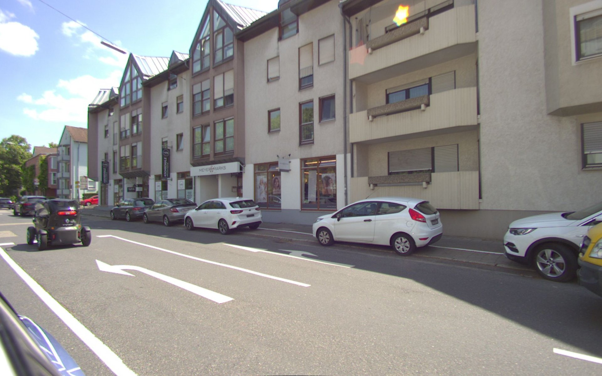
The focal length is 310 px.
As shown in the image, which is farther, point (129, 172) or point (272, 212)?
point (129, 172)

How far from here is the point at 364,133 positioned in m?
13.2

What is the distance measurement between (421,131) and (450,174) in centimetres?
211

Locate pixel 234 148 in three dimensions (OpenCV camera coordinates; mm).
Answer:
(-3577, -2162, 18276)

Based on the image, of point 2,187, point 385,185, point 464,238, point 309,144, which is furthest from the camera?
point 2,187

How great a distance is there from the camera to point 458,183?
34.6 feet

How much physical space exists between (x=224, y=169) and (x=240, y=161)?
1.26 meters

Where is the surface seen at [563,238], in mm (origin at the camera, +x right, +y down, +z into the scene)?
(4782, 897, 5604)

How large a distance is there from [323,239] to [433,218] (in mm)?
3334

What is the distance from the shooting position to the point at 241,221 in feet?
41.7

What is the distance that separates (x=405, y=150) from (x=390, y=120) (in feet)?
5.67

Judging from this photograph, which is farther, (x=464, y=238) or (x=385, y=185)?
(x=385, y=185)

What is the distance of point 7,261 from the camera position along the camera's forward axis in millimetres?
7774

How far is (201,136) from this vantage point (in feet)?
69.6

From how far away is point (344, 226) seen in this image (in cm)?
910

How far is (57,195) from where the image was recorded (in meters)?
52.5

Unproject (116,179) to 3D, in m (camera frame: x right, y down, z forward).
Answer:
(-17.62, -0.72, 30.67)

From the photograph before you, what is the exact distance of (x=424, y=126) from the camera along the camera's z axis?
37.4 feet

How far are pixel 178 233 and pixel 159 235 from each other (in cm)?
123

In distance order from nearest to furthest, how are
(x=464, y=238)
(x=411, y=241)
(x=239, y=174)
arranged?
(x=411, y=241) → (x=464, y=238) → (x=239, y=174)

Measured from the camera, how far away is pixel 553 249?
5786 millimetres

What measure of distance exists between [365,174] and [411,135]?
3.06 m

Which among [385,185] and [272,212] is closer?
[385,185]
